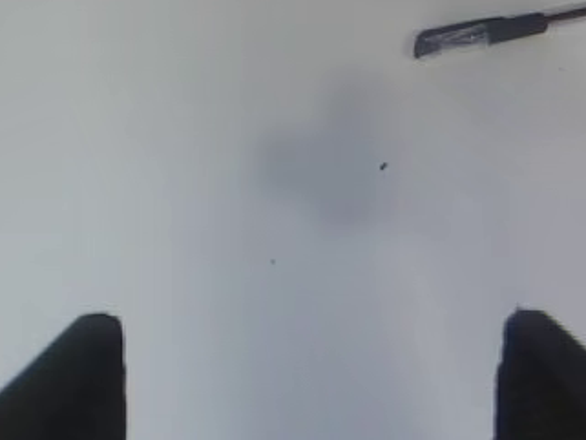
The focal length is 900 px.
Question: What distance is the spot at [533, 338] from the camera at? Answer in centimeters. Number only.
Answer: 11.0

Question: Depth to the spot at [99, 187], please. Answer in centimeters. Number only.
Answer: 37.2

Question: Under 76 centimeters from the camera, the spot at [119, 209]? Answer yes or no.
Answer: yes

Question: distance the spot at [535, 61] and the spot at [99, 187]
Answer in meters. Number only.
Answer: 0.212

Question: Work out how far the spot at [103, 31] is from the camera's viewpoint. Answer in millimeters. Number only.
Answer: 386

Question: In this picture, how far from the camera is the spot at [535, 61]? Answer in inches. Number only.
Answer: 16.7

